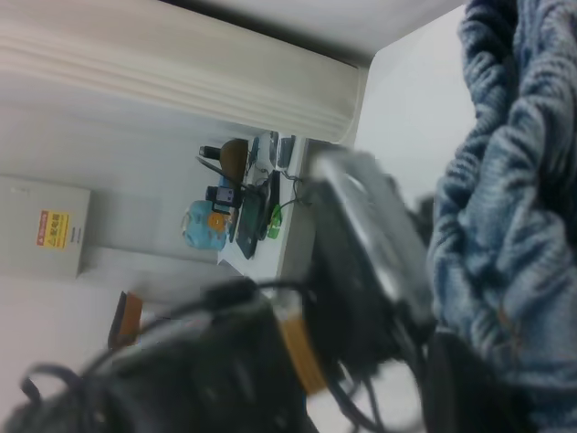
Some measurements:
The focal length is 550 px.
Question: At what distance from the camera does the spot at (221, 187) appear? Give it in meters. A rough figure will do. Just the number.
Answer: 2.57

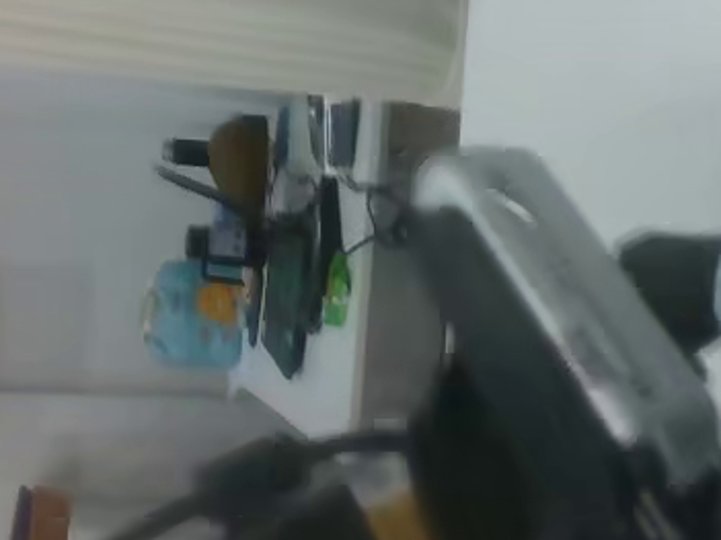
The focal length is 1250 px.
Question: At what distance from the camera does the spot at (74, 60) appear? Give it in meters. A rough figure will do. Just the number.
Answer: 1.05

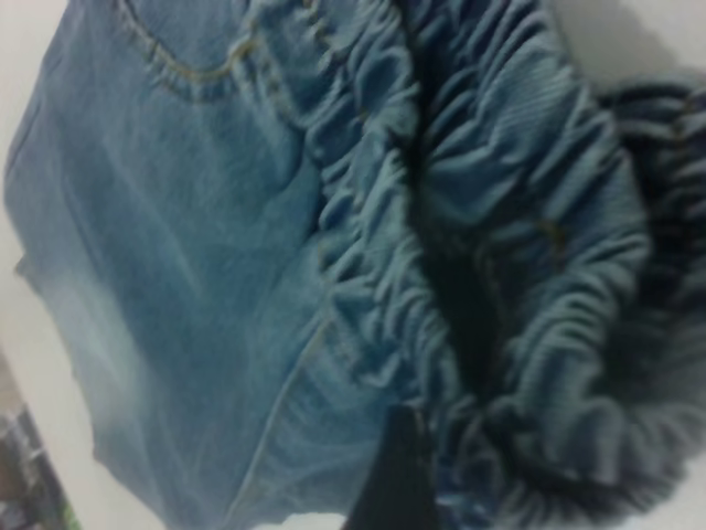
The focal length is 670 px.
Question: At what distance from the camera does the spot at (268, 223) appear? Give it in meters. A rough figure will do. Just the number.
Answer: 0.21

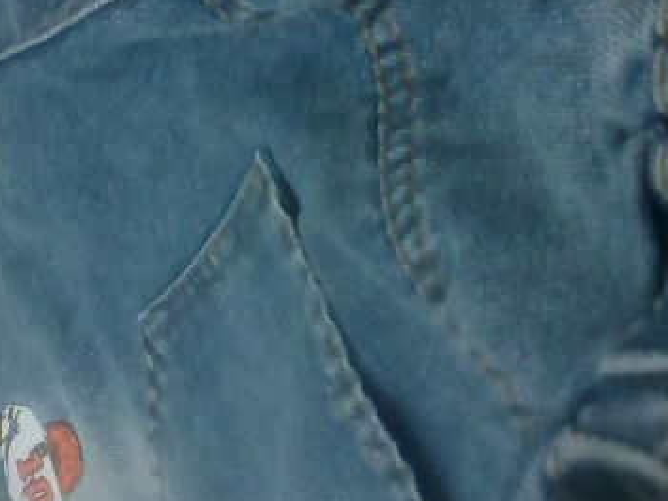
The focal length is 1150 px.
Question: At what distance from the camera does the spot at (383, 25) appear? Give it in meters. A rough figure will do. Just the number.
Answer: 0.20

